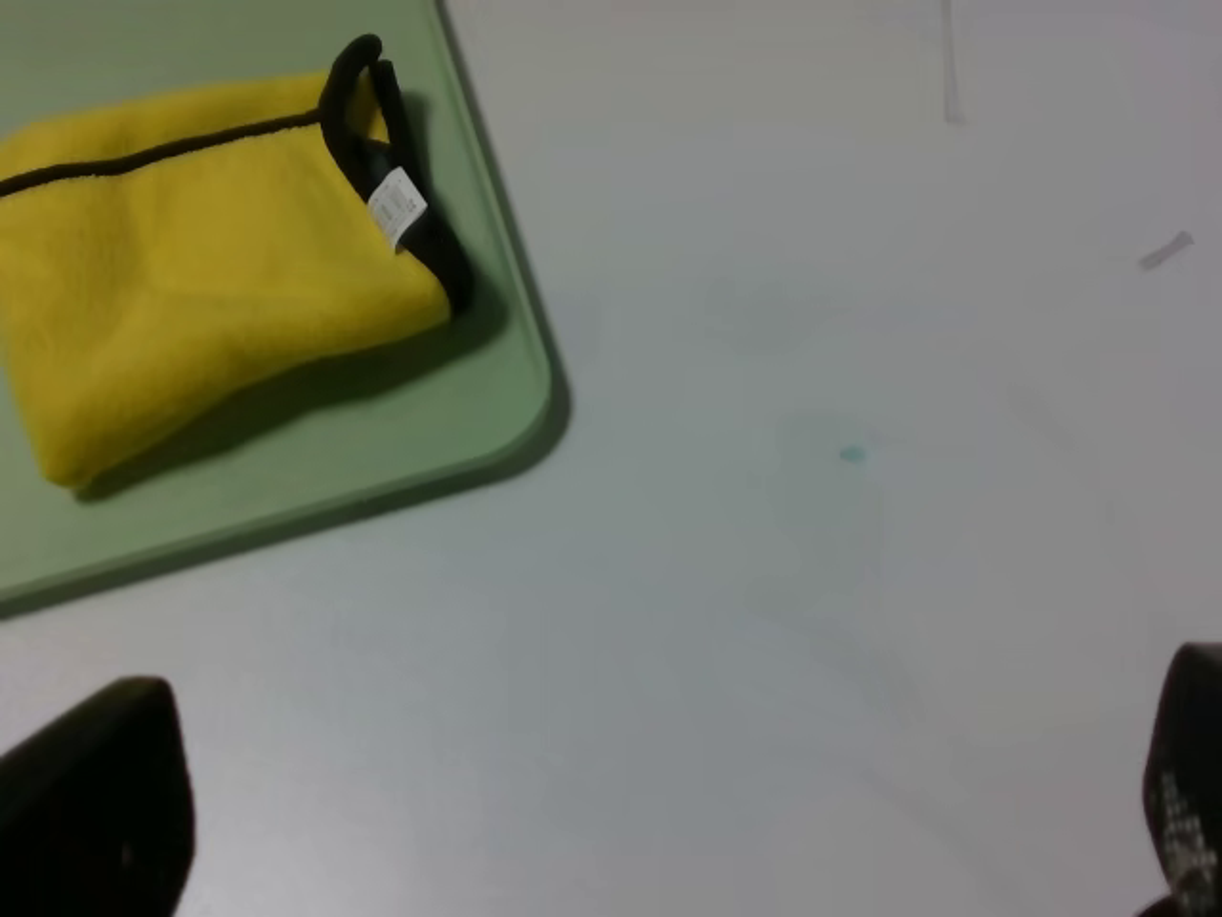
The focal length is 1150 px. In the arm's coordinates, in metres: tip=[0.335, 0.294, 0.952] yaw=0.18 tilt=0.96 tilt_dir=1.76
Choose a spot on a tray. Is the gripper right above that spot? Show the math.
Tray: pixel (461, 413)
Spot straight below the gripper: below the picture
Error right in the picture ≈ -0.065 m
Error up in the picture ≈ 0.211 m
Picture right, in the arm's axes = (cos(yaw), sin(yaw)) = (cos(0.18), sin(0.18)) = (0.984, 0.179)
Picture up, in the arm's axes = (-sin(yaw), cos(yaw)) = (-0.179, 0.984)
Move = error right * picture right + error up * picture up = -0.065 * (0.984, 0.179) + 0.211 * (-0.179, 0.984) = (-0.102, 0.196) m
New position = tip + move = (0.335, 0.294) + (-0.102, 0.196) = (0.233, 0.490) m
Length of the move = sqrt((-0.102)^2 + 0.196^2) = 0.221 m
Lined up (within 0.02 m)? 0.221 >= 0.02, so no
